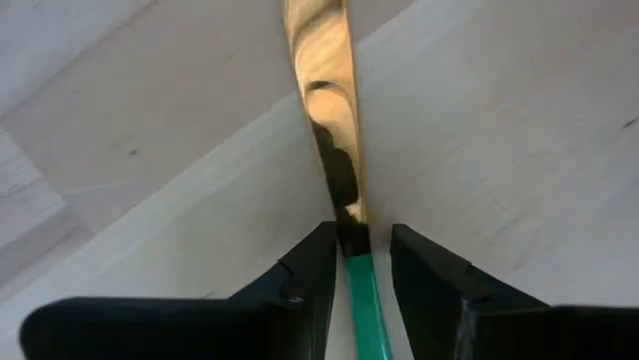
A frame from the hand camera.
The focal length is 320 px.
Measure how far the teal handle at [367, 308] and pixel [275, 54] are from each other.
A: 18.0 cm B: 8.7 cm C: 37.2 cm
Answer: B
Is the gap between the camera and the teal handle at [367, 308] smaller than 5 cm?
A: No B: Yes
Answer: A
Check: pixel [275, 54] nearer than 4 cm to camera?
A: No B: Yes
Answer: A
